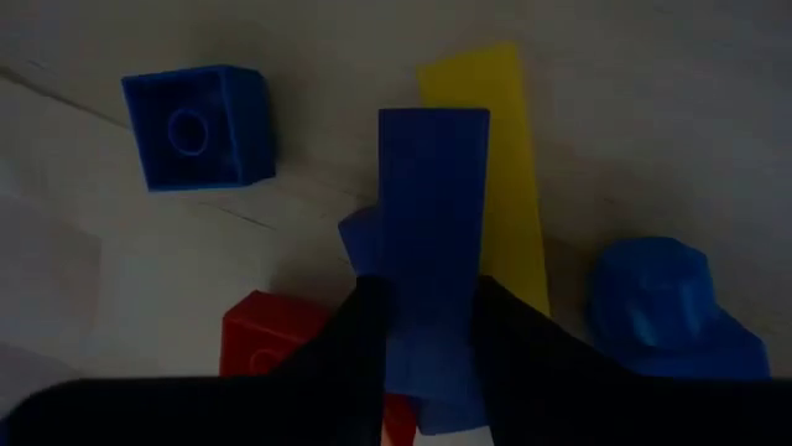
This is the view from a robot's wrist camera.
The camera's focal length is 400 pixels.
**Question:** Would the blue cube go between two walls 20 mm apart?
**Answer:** No.

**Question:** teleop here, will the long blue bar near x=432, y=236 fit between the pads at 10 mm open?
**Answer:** No.

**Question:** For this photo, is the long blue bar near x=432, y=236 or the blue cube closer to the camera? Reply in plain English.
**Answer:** The long blue bar, it seems.

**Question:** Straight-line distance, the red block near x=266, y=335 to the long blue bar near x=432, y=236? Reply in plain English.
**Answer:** About 63 mm.

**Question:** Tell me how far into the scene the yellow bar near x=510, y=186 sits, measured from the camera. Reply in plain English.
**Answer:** Somewhere near 107 mm.

